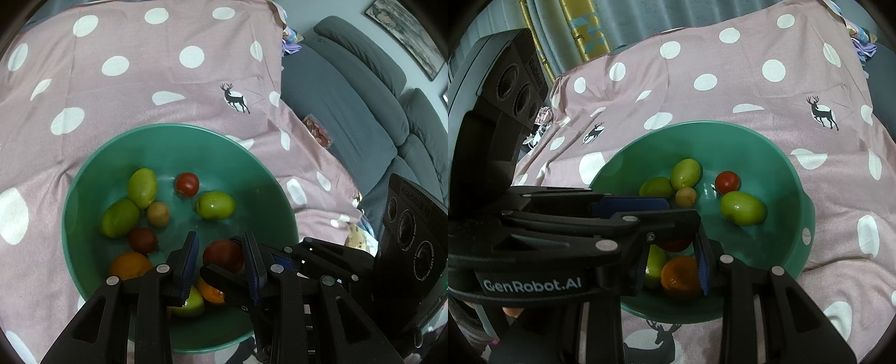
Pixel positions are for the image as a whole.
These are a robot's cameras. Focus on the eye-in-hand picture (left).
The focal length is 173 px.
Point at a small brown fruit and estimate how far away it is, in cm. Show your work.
Position in the image: (159, 214)
Edges: (158, 201), (158, 228)
Size in the image = 228 - 201 = 27 px
Physical size ≈ 2.8 cm
Distance from the camera = focal length × physical size / size in the image = 173 × 2.8 / 27 = 17.9 cm
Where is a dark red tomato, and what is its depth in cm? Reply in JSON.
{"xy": [222, 256], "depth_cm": 10.8}
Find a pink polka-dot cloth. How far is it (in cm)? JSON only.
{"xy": [139, 70], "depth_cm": 30.1}
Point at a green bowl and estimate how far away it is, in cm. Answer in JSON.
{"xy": [84, 196], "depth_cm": 10.8}
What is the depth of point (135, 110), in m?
0.252
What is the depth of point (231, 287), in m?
0.091
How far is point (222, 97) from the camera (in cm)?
40.6
